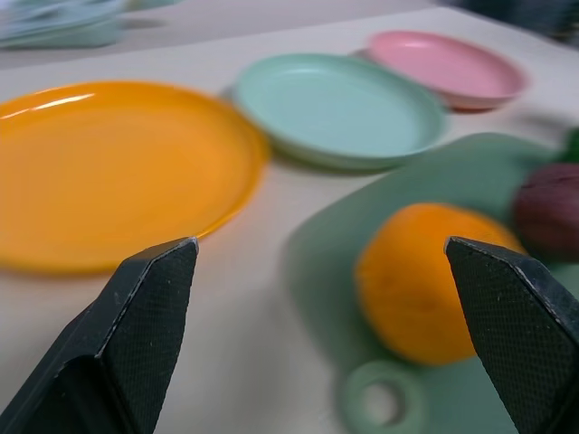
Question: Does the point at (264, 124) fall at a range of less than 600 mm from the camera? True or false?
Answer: True.

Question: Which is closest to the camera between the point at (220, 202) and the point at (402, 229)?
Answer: The point at (402, 229) is nearer the lens.

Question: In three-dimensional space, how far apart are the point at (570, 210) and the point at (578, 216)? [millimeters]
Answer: That's roughly 5 mm.

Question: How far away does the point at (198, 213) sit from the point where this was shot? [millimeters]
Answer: Around 224 mm.

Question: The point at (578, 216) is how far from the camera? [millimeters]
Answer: The camera is 190 mm from the point at (578, 216).

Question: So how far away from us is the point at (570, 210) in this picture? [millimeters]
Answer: I'd say 191 mm.

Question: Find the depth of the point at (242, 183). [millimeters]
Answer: About 244 mm from the camera.

